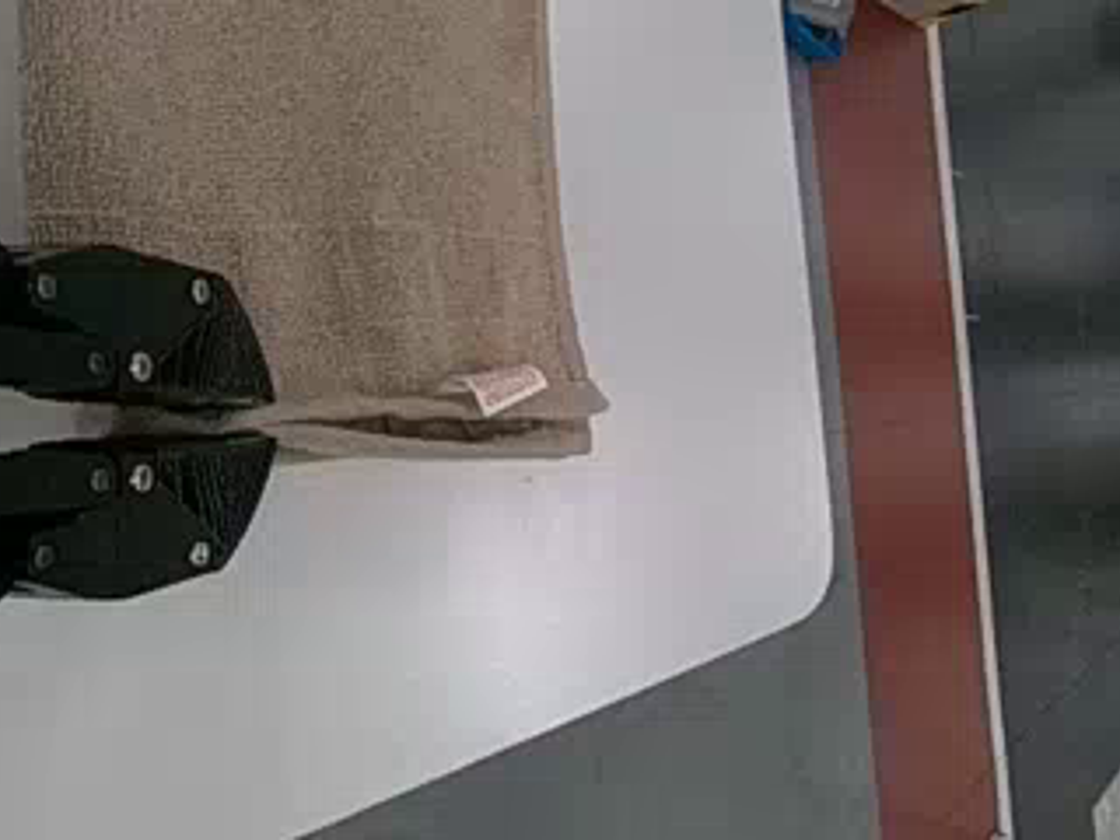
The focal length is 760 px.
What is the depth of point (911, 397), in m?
2.37
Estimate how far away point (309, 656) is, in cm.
23.7
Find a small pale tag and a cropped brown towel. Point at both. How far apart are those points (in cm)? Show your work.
Small pale tag: at (505, 386), depth: about 27.2 cm
Cropped brown towel: at (299, 145), depth: about 24.2 cm
Offset in the image plane: about 10.0 cm
Depth offset = 27.2 - 24.2 = 3.0 cm
Total distance = sqrt(offset in the image plane^2 + depth offset^2) = sqrt(10.0^2 + 3.0^2) = 10.4 cm
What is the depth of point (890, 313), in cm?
231.1
